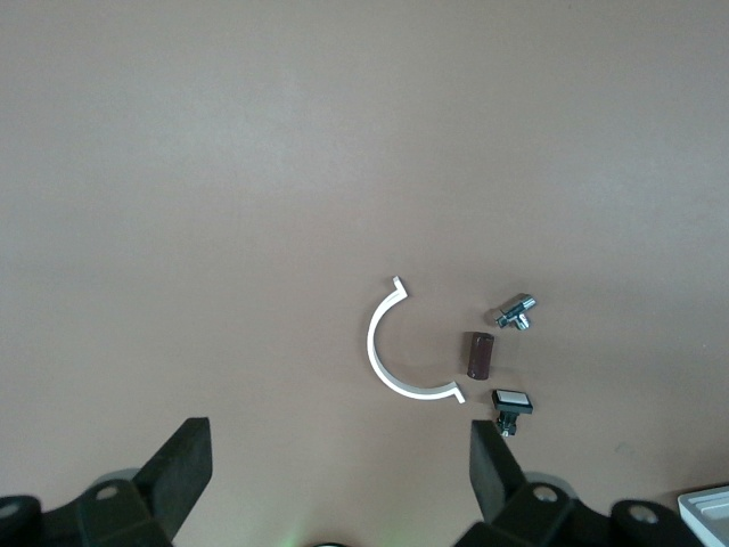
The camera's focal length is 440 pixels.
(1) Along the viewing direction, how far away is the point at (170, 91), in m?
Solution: about 0.594 meters
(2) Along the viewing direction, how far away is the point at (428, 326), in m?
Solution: about 0.629 meters
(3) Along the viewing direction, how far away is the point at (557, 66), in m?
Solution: about 0.558 meters
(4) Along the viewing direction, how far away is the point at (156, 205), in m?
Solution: about 0.622 meters
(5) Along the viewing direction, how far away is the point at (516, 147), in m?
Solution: about 0.579 meters
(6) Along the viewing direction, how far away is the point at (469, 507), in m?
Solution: about 0.675 meters
